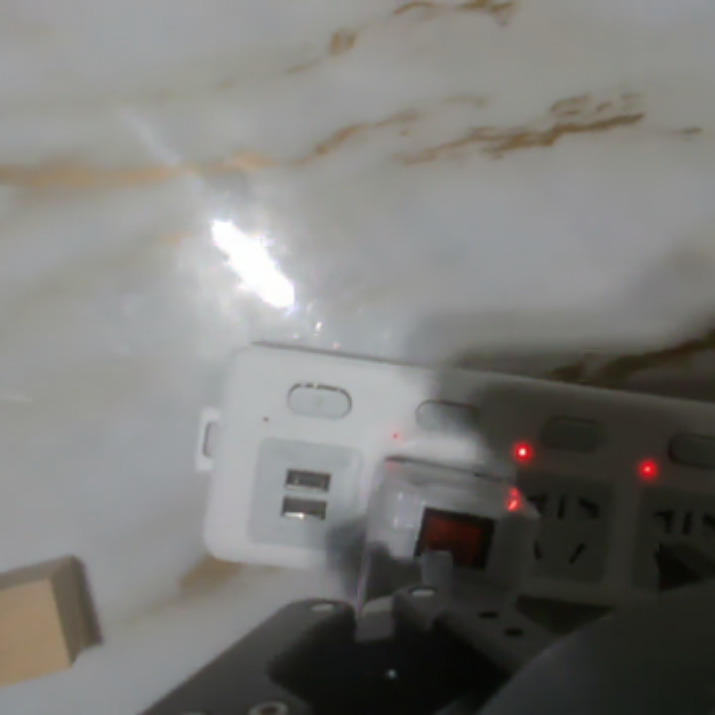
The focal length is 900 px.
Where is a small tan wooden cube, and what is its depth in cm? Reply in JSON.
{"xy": [24, 614], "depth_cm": 28.4}
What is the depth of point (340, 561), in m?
0.290
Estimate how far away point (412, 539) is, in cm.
22.6
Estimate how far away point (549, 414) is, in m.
0.293
